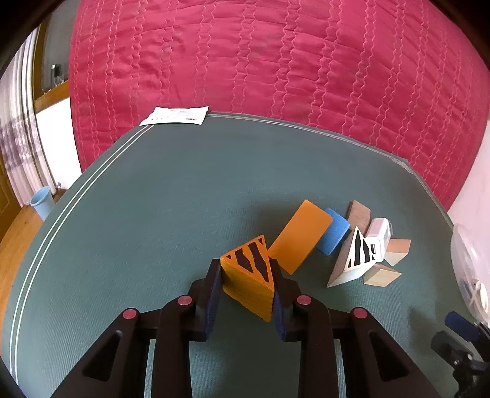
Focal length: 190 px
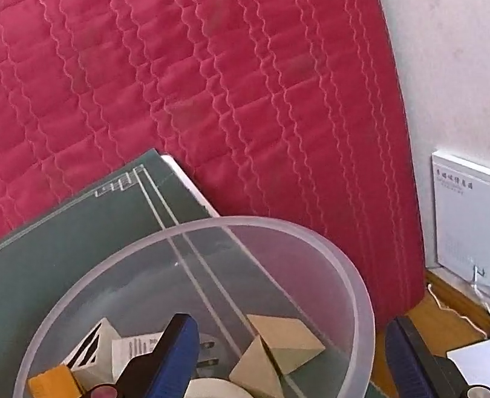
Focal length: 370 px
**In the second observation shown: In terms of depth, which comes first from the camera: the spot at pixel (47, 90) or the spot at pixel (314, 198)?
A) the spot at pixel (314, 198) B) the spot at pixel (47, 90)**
B

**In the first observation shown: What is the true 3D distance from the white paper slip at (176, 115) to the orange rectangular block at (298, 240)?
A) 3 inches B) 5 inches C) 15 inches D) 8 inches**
C

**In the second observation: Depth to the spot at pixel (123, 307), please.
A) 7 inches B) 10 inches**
B

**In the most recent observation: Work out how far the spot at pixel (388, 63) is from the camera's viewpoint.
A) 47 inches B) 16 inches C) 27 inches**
C

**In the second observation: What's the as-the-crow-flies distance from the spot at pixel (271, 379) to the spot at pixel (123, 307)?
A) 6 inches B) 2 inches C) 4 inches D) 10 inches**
A

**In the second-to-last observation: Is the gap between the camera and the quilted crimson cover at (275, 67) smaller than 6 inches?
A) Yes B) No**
B

